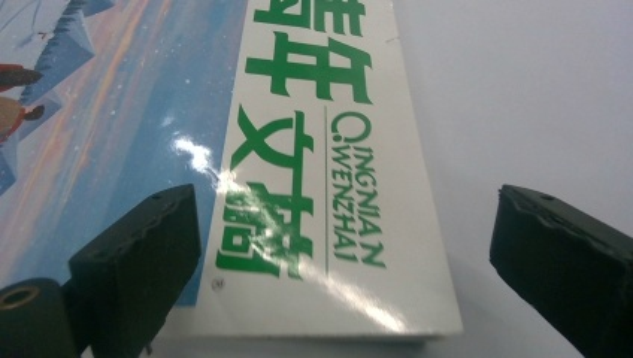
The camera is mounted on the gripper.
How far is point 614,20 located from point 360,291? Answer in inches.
roughly 8.5 inches
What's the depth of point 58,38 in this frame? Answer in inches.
roughly 6.0 inches
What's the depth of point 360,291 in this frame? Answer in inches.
roughly 3.3 inches
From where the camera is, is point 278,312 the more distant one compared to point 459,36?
no
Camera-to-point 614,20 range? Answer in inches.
roughly 7.1 inches
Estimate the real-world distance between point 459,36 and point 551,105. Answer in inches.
roughly 2.3 inches
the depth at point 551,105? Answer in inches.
roughly 6.0 inches
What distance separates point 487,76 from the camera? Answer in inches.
roughly 6.4 inches
